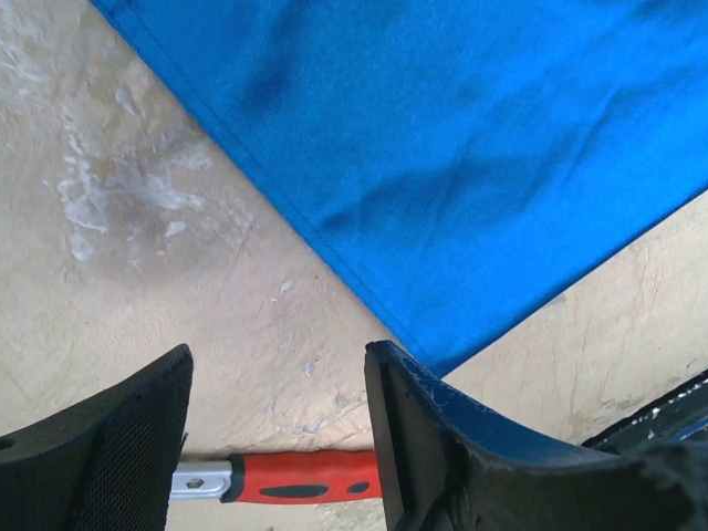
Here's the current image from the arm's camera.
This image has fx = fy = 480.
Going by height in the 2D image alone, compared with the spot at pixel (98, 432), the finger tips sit higher.
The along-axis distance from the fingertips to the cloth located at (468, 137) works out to 7.6 centimetres.
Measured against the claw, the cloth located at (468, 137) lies right.
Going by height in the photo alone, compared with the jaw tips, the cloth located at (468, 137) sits higher.
